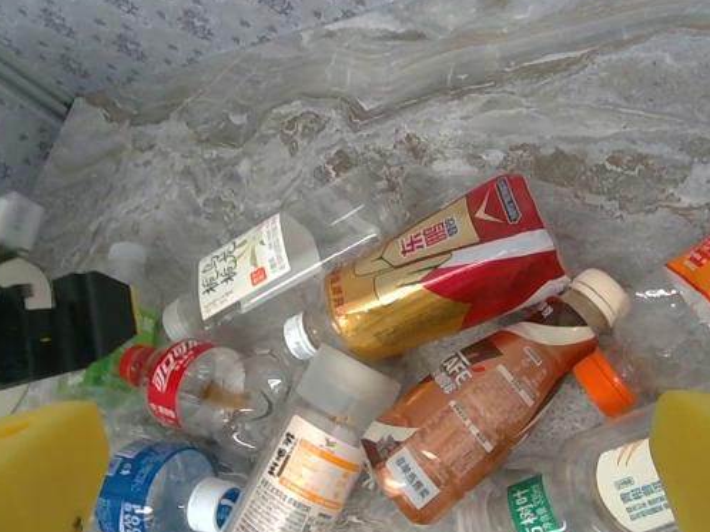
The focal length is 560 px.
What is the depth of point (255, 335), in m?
0.412
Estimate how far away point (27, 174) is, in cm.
78.6
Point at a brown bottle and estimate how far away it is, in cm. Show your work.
Position in the image: (458, 425)
Edge pixels: (383, 490), (617, 284)
Size in the image = √((617 - 383)² + (490 - 284)²) = 312 px
Actual size ≈ 16.3 cm
Distance from the camera = focal length × actual size / size in the image = 560 × 16.3 / 312 = 29.3 cm
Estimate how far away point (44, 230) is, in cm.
65.8
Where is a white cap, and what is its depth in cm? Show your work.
Position in the image: (340, 385)
Edge pixels: (334, 415), (362, 364)
Size in the image = √((362 - 334)² + (415 - 364)²) = 58 px
Actual size ≈ 3.3 cm
Distance from the camera = focal length × actual size / size in the image = 560 × 3.3 / 58 = 31.9 cm
